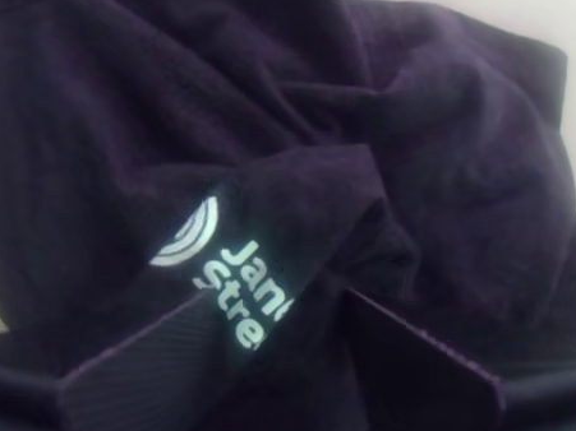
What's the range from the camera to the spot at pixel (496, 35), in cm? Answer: 13.8 centimetres
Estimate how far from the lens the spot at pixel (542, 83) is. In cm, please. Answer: 13.5 centimetres
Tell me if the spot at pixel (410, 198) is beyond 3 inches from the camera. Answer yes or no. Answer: yes
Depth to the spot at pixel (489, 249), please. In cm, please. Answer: 11.5 centimetres
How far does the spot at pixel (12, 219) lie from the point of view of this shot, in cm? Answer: 12.1 centimetres
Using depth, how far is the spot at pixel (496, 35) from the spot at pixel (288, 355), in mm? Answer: 130 millimetres
